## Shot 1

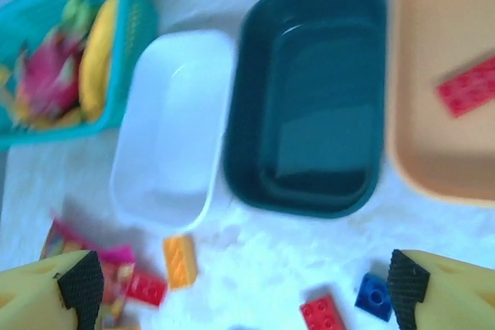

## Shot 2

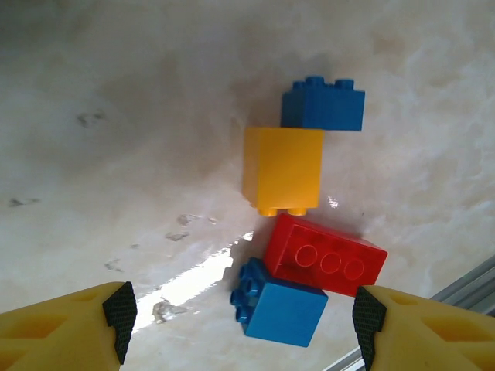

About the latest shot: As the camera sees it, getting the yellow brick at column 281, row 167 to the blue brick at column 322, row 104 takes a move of 1.9 cm right, 2.9 cm up and 0.1 cm back.
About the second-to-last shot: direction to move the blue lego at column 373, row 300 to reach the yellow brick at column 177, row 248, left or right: left
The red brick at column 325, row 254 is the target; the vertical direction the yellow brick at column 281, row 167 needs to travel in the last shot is down.
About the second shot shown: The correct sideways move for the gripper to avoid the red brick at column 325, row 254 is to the left.
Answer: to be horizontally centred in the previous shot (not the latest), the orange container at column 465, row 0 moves left.
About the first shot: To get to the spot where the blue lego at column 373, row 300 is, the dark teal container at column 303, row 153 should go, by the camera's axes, 5.2 cm right, 13.2 cm down and 8.3 cm back.
